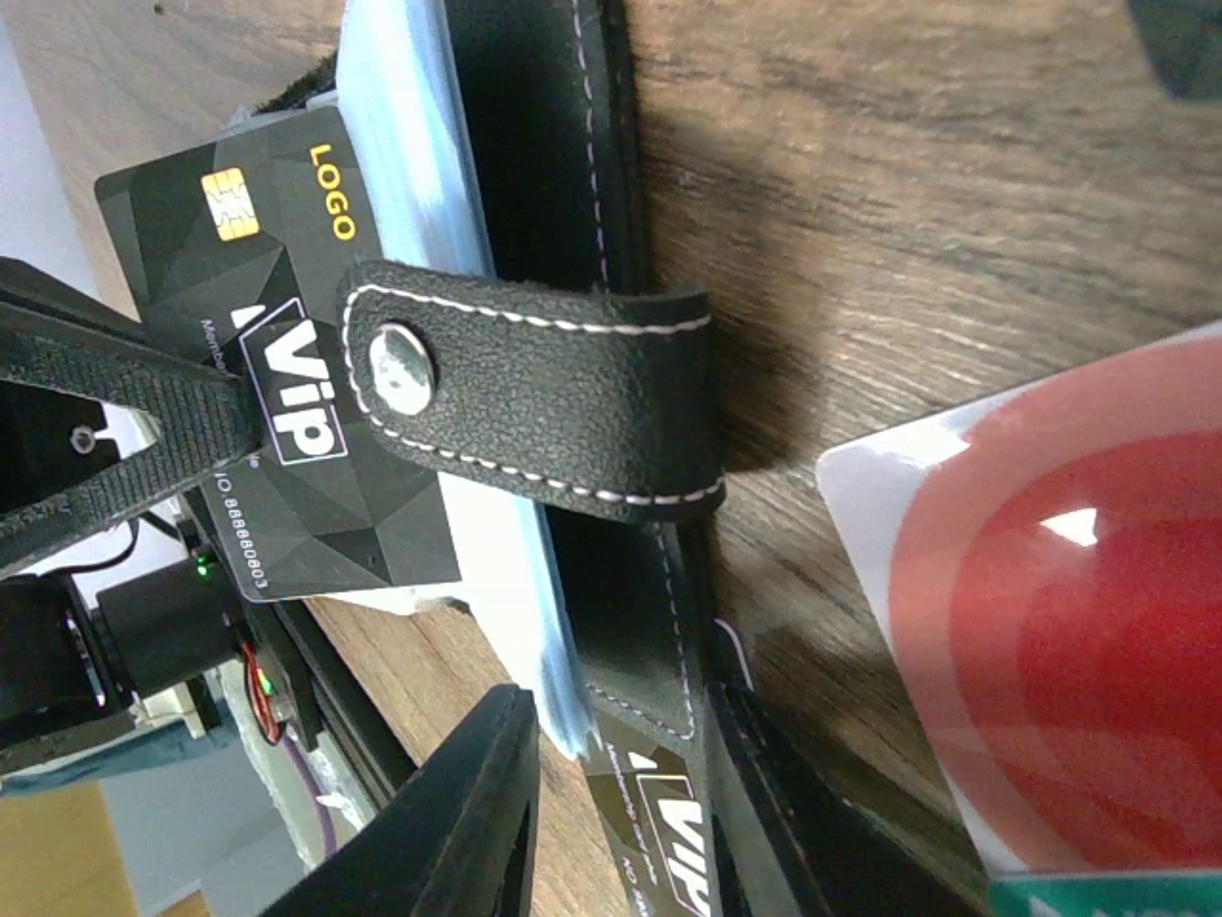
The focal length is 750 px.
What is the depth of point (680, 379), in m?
0.066
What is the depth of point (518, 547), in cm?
9.9
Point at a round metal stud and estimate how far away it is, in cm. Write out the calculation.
Location: (401, 363)
Edge pixels: (394, 324), (411, 416)
Size in the image = sqrt((411 - 394)**2 + (416 - 324)**2) = 94 px
True size ~ 1.0 cm
Distance from the camera = focal length * true size / size in the image = 750 * 1.0 / 94 = 8.0 cm
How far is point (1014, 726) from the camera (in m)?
0.065
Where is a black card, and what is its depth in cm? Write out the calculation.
Location: (239, 230)
Edge pixels: (215, 144), (358, 590)
Size in the image = sqrt((358 - 215)**2 + (590 - 144)**2) = 468 px
True size ~ 8.4 cm
Distance from the camera = focal length * true size / size in the image = 750 * 8.4 / 468 = 13.5 cm
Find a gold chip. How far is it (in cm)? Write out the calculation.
Location: (226, 191)
Edge pixels: (219, 172), (241, 237)
Size in the image = sqrt((241 - 219)**2 + (237 - 172)**2) = 69 px
True size ~ 1.1 cm
Distance from the camera = focal length * true size / size in the image = 750 * 1.1 / 69 = 12.0 cm
